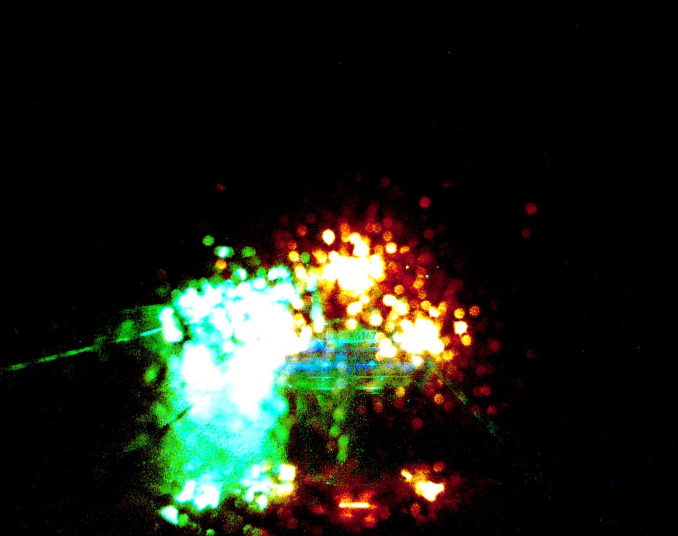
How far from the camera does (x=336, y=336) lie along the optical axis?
5329 mm

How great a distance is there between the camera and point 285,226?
5.55m

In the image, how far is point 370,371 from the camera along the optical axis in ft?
17.4

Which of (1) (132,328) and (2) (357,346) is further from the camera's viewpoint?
(1) (132,328)

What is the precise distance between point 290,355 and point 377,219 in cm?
168

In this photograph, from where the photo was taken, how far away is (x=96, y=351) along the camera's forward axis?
439 inches

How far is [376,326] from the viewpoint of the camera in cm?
539

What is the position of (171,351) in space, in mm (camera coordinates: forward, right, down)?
(10967, -3550, 1751)

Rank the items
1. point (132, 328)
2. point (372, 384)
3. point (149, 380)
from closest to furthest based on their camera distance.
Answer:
1. point (372, 384)
2. point (149, 380)
3. point (132, 328)

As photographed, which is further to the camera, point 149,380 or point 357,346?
point 149,380

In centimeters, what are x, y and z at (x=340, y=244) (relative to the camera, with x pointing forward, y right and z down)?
(544, 2, -25)

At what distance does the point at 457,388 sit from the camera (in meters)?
7.26

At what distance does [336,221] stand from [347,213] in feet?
0.46

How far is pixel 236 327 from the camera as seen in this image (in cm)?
1511

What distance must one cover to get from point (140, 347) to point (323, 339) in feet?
25.3

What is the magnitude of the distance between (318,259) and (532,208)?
21.9 m

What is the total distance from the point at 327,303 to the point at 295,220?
92 cm

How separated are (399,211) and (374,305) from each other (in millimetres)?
981

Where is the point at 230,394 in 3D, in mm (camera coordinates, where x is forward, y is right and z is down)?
(7025, -1474, 1702)

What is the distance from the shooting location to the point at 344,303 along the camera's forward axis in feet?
17.8

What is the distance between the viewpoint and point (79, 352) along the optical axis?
429 inches

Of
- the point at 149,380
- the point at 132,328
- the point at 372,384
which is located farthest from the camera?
the point at 132,328
